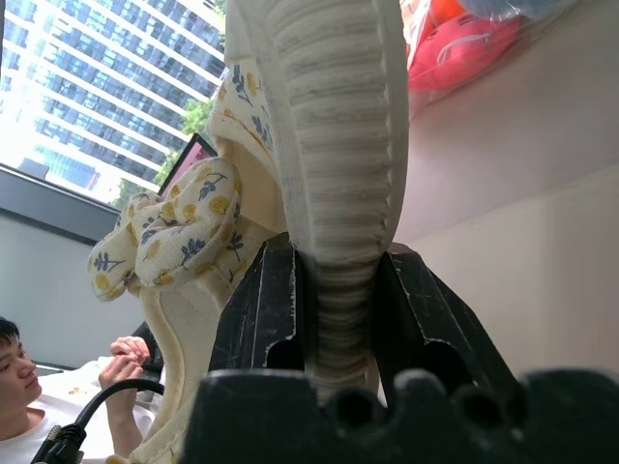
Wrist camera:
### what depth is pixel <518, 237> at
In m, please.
roughly 0.263 m

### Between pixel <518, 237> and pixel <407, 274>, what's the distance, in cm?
roughly 23.4 cm

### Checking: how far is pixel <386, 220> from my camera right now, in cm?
roughly 7.0 cm

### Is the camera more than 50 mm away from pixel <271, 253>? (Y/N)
Y

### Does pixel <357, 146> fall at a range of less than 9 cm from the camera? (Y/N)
Y

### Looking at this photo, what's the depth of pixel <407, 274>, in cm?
roughly 6.8 cm

